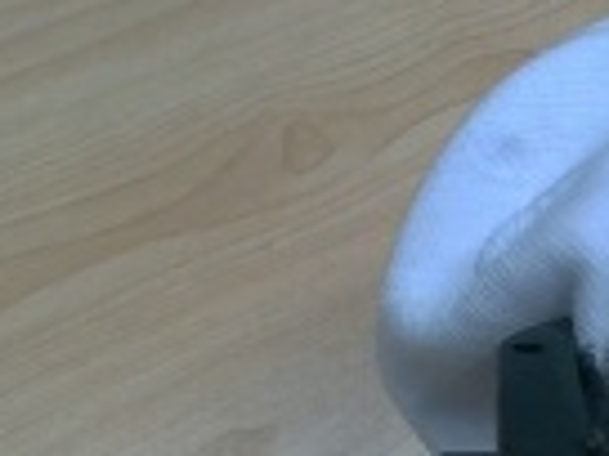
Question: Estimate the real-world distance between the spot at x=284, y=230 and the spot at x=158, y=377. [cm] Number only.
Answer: 4

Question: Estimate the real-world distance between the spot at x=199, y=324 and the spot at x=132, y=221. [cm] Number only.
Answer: 3

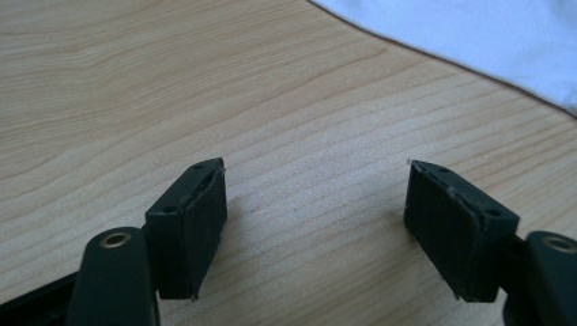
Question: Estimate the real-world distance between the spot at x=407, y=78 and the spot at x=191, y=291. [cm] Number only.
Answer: 13

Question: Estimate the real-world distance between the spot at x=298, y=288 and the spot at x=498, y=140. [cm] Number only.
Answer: 10

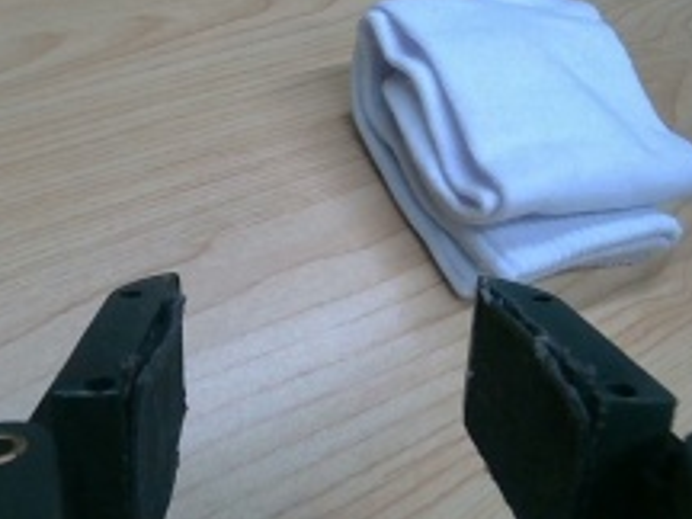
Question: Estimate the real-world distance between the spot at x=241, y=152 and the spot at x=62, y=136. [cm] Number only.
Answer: 5

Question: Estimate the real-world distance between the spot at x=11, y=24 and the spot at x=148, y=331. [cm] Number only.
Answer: 18

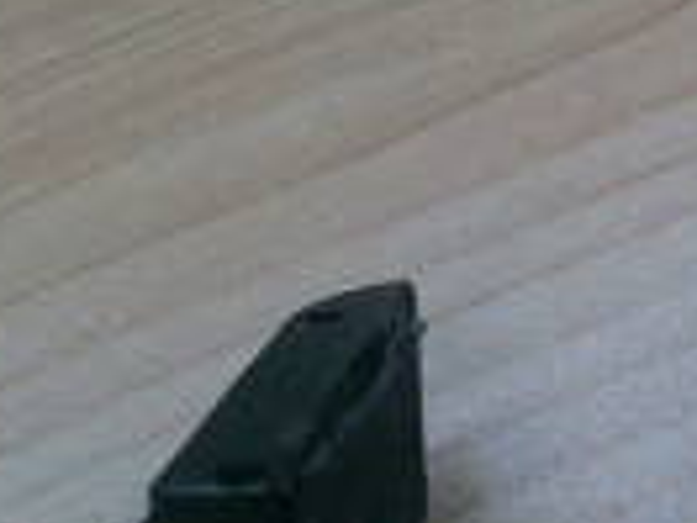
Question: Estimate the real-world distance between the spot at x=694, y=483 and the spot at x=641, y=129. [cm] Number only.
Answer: 4

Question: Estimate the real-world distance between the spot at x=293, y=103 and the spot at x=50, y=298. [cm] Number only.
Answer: 3

